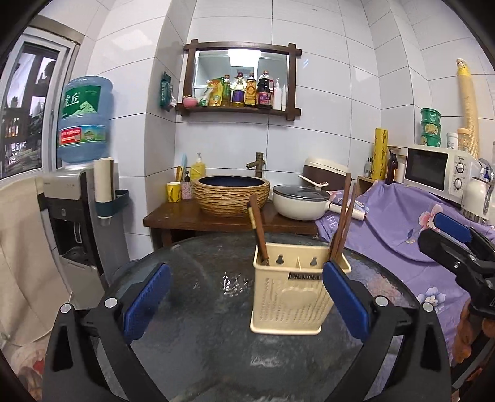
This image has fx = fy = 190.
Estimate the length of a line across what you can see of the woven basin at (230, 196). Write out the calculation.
Real span ≈ 35.4 cm
Opposite edges: (193, 196), (268, 196)
Apparent span = 268 - 193 = 75 px
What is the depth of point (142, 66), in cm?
60.8
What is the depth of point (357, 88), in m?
1.008
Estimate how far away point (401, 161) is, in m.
0.845
